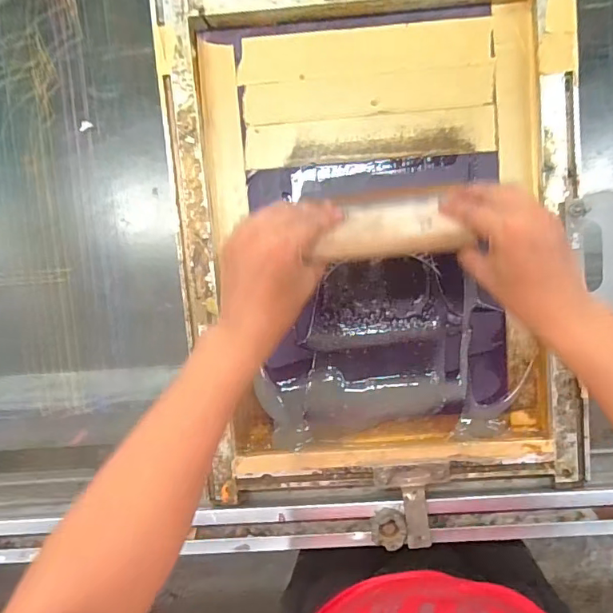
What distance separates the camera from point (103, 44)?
592 millimetres

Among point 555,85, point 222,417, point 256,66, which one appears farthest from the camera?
point 256,66

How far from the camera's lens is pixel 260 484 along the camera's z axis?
53.9 centimetres

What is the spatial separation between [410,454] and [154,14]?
0.52 meters

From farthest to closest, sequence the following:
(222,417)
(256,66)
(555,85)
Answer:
(256,66) > (555,85) > (222,417)

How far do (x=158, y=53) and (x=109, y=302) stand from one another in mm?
261

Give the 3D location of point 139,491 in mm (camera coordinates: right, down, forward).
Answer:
(-109, 124, 329)

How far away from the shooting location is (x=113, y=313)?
1.937 feet

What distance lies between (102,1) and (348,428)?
0.52m

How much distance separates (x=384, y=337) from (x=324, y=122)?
0.24 meters

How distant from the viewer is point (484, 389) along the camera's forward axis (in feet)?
1.70

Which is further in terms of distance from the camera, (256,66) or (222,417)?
(256,66)

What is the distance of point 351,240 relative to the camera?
43.0cm

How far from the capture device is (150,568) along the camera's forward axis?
0.32 meters

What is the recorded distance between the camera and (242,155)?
567 mm

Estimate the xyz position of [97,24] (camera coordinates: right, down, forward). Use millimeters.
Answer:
(-213, -290, 594)

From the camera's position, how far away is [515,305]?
37.1 cm

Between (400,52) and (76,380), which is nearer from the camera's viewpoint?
(400,52)

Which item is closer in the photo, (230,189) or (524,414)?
(524,414)

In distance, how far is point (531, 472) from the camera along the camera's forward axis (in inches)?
19.25

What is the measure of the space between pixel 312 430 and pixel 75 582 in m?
0.30

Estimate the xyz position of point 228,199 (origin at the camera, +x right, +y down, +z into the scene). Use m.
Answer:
(-0.081, -0.112, 0.567)

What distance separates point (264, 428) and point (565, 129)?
446 millimetres
